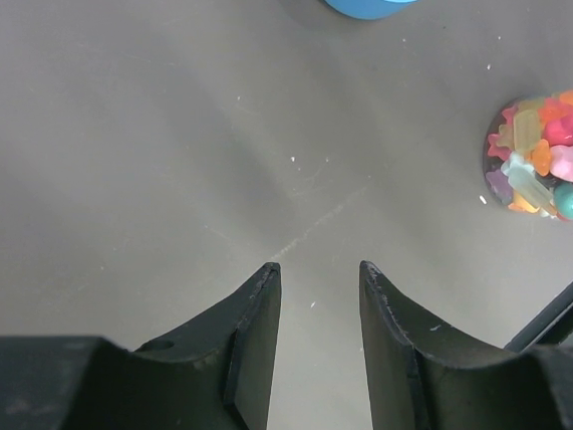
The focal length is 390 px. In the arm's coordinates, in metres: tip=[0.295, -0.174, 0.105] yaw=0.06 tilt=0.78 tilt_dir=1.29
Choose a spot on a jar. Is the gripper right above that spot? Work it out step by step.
Jar: at (557, 160)
Going straight down, the gripper lands at: (273, 233)
Offset right in the picture ≈ 0.156 m
Offset up in the picture ≈ 0.042 m
Picture right, in the arm's axes = (cos(yaw), sin(yaw)) = (cos(0.06), sin(0.06)) = (0.998, 0.060)
Picture up, in the arm's axes = (-sin(yaw), cos(yaw)) = (-0.060, 0.998)
Move = offset right × picture right + offset up × picture up = 0.156 × (0.998, 0.060) + 0.042 × (-0.060, 0.998) = (0.153, 0.051) m
Target = tip + move = (0.295, -0.174) + (0.153, 0.051) = (0.448, -0.123) m
Length of the move = √(0.153² + 0.051²) = 0.161 m
Lined up (within 0.02 m)? 0.161 ≥ 0.02, so no
